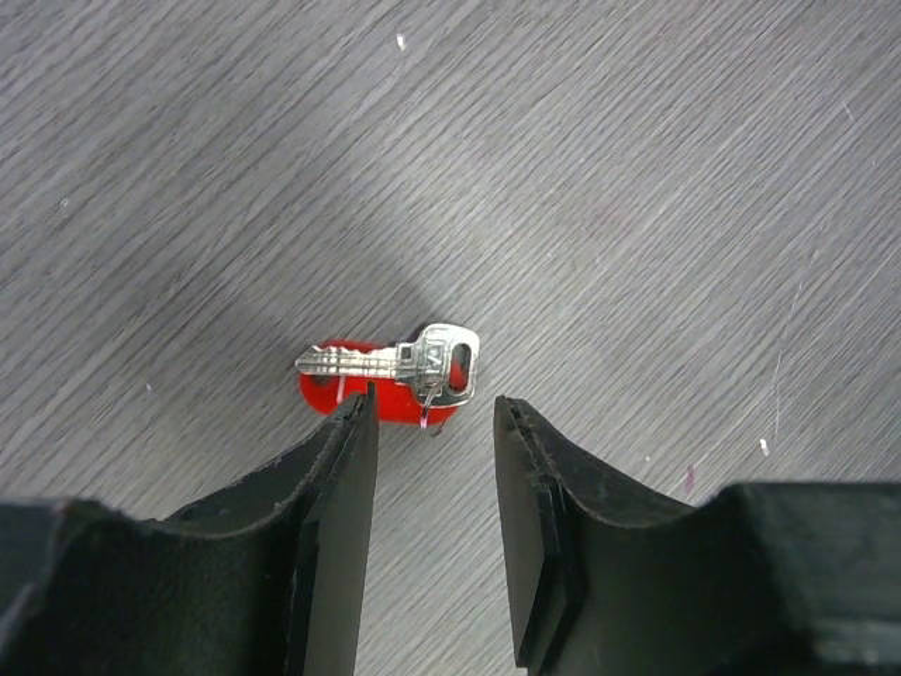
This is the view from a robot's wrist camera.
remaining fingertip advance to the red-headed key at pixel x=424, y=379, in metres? 0.015 metres
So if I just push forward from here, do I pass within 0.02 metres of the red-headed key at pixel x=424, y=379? yep
